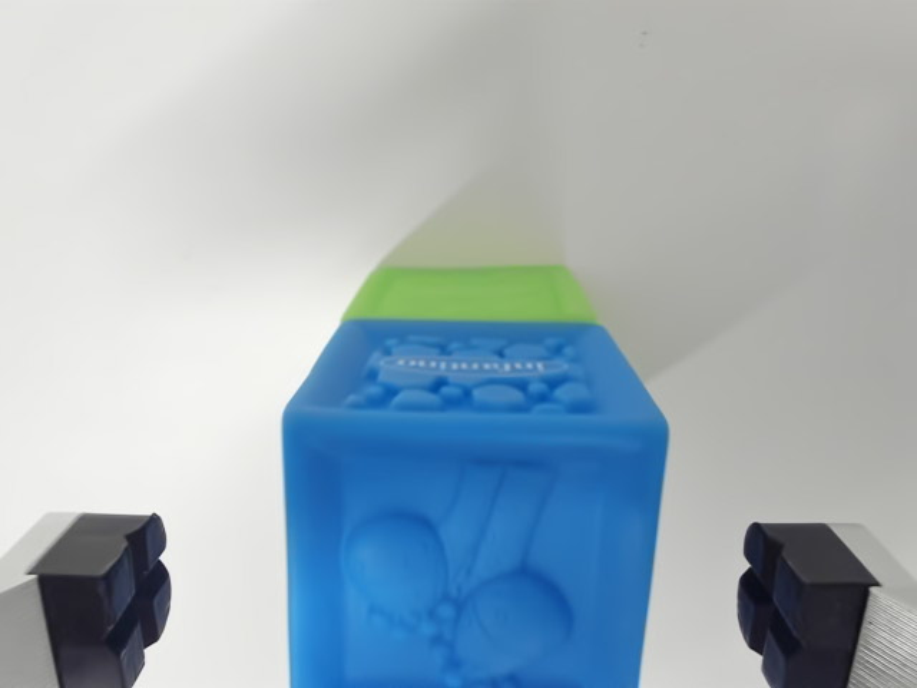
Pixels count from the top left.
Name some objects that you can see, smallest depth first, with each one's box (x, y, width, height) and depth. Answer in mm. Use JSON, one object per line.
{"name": "blue toy block", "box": [284, 320, 384, 368], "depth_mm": 104}
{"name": "green toy block", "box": [344, 265, 252, 57], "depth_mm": 172}

